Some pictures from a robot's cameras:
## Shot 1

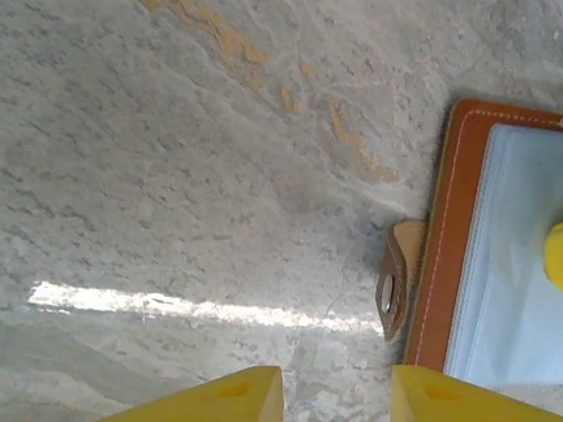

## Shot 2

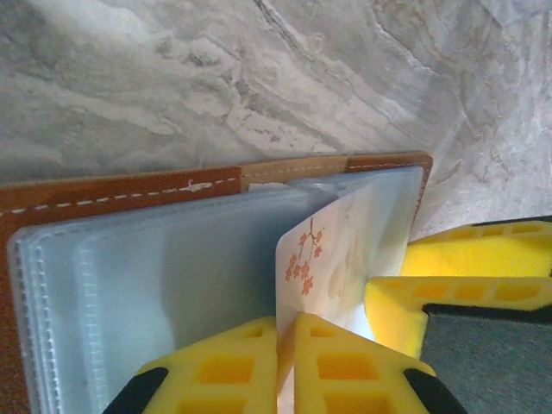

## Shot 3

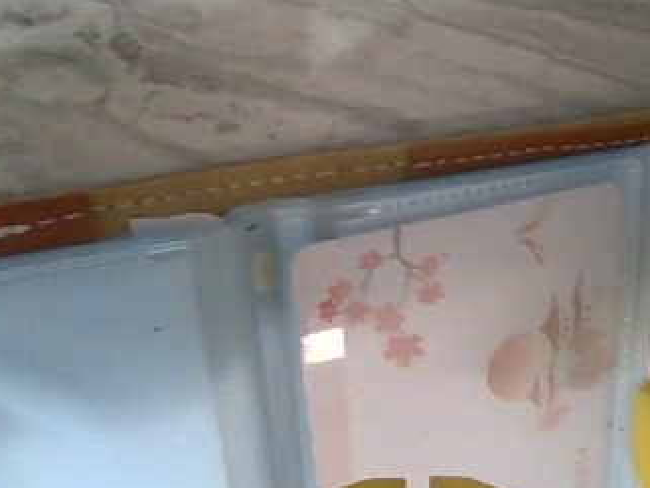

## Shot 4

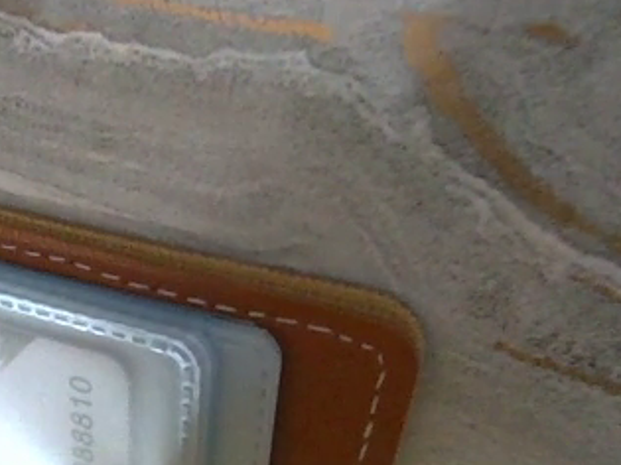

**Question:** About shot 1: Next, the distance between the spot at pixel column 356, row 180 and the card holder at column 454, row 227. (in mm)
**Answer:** 38 mm

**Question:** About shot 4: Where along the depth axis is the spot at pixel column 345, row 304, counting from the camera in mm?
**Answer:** 74 mm

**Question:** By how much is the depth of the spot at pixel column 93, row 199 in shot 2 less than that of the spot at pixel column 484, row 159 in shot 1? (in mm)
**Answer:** 99 mm

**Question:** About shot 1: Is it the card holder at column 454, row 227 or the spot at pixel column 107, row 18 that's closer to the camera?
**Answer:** the spot at pixel column 107, row 18

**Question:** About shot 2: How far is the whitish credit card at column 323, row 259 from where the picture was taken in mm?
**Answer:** 99 mm

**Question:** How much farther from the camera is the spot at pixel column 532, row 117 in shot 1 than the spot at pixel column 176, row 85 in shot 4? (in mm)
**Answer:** 92 mm

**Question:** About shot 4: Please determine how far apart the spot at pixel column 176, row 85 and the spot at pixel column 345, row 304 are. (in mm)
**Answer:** 26 mm

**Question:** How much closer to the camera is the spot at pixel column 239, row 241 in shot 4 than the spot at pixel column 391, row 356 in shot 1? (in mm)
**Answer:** 103 mm

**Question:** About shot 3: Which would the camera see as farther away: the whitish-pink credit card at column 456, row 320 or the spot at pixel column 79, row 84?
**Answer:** the whitish-pink credit card at column 456, row 320

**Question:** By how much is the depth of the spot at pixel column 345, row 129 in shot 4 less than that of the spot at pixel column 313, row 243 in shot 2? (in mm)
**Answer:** 23 mm

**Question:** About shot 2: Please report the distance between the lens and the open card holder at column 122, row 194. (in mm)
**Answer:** 63 mm

